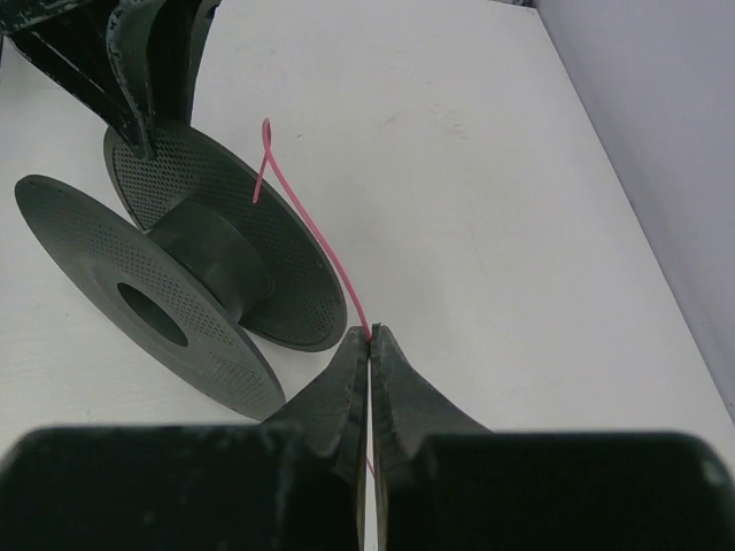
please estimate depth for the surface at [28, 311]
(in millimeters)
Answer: About 373 mm
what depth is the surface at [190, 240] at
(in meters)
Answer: About 0.236 m
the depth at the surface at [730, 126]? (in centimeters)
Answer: About 52.1 cm
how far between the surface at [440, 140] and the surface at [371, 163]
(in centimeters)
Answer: About 10.1 cm
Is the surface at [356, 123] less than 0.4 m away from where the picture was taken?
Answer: No
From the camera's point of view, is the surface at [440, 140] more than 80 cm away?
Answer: No
